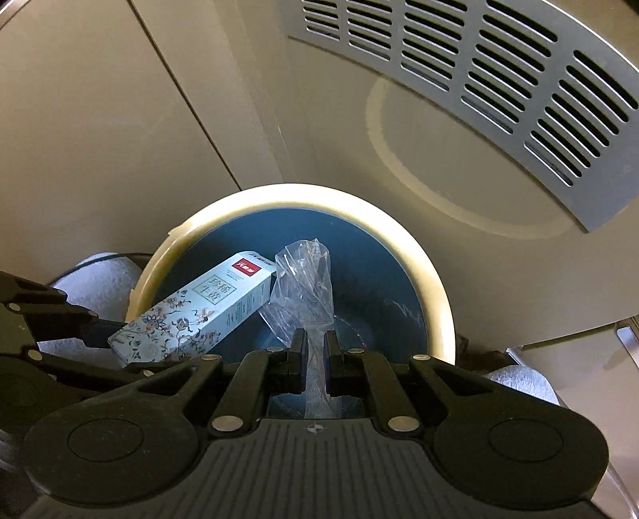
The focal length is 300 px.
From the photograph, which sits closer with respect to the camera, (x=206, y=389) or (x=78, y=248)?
(x=206, y=389)

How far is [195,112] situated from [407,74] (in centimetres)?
24.6

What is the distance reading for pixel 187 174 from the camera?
335 mm

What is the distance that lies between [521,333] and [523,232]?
12.9 centimetres

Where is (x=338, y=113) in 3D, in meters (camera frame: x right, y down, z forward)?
(0.016, -0.123, 0.211)

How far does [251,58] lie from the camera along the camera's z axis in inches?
8.97

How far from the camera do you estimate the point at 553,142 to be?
90 mm

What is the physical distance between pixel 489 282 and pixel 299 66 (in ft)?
0.75

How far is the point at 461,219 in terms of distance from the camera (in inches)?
7.62

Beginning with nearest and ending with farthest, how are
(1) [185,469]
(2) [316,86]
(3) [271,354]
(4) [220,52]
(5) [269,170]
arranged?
(1) [185,469] < (3) [271,354] < (2) [316,86] < (4) [220,52] < (5) [269,170]

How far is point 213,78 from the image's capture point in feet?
0.84

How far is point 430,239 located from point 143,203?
0.32 m

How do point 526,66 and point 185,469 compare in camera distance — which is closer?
point 185,469

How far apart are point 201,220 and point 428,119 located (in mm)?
216

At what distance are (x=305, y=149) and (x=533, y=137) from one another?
250 millimetres

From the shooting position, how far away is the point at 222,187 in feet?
1.29

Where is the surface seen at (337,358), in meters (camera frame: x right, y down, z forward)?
(0.007, 0.031, 0.102)

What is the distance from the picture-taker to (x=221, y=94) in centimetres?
28.2

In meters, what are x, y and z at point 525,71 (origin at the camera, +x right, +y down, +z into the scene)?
(0.082, -0.079, 0.076)

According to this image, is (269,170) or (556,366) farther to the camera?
(269,170)

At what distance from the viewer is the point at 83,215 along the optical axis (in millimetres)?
251

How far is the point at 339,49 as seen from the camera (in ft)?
0.48

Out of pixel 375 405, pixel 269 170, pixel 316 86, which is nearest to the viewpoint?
pixel 375 405
